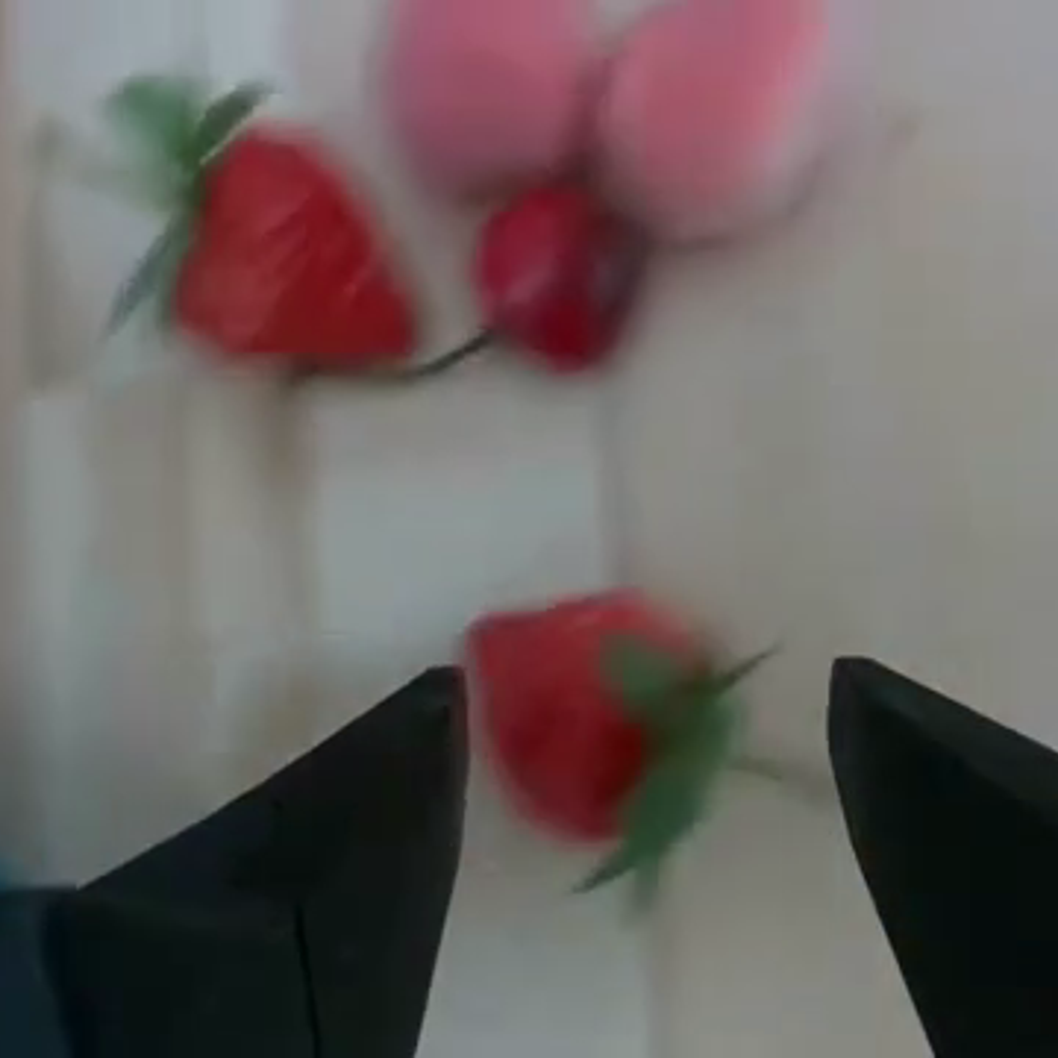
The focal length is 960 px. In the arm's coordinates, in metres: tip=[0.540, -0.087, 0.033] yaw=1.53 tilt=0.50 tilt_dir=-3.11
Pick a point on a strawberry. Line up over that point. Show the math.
Strawberry: at (592, 721)
Where the gripper would land: (637, 701)
Offset right in the image ~ -0.006 m
Offset up in the image ~ -0.002 m
Image right, in the arm's axes = (cos(yaw), sin(yaw)) = (cos(1.53), sin(1.53)) = (0.041, 0.999)
Image up, in the arm's axes = (-sin(yaw), cos(yaw)) = (-0.999, 0.041)
Move = offset right * image right + offset up * image up = -0.006 * (0.041, 0.999) + (-0.002) * (-0.999, 0.041) = (0.002, -0.006) m
New position = tip + move = (0.540, -0.087) + (0.002, -0.006) = (0.542, -0.093) m
Length of the move = sqrt(0.002**2 + (-0.006)**2) = 0.006 m
Already lined up (within 0.02 m)? 0.006 < 0.02, so yes
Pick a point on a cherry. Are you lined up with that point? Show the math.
Cherry: at (562, 271)
Where the gripper would land: (637, 701)
Offset right in the image ~ -0.009 m
Offset up in the image ~ 0.058 m
Image right, in the arm's axes = (cos(yaw), sin(yaw)) = (cos(1.53), sin(1.53)) = (0.041, 0.999)
Image up, in the arm's axes = (-sin(yaw), cos(yaw)) = (-0.999, 0.041)
Move = offset right * image right + offset up * image up = -0.009 * (0.041, 0.999) + 0.058 * (-0.999, 0.041) = (-0.058, -0.007) m
New position = tip + move = (0.540, -0.087) + (-0.058, -0.007) = (0.482, -0.094) m
Length of the move = sqrt((-0.058)**2 + (-0.007)**2) = 0.058 m
Lined up (within 0.02 m)? 0.058 >= 0.02, so no
